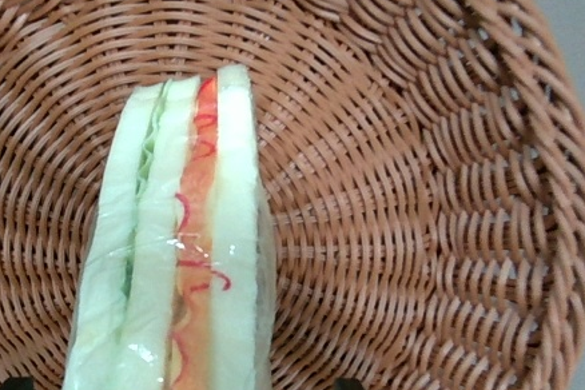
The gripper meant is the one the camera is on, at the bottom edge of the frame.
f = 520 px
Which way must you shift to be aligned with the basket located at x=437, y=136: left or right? right
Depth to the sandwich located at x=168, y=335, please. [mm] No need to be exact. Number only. 131
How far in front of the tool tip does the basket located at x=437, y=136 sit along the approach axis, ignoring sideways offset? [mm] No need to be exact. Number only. 53
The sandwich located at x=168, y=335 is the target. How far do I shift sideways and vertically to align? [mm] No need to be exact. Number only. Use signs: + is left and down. +3, -29
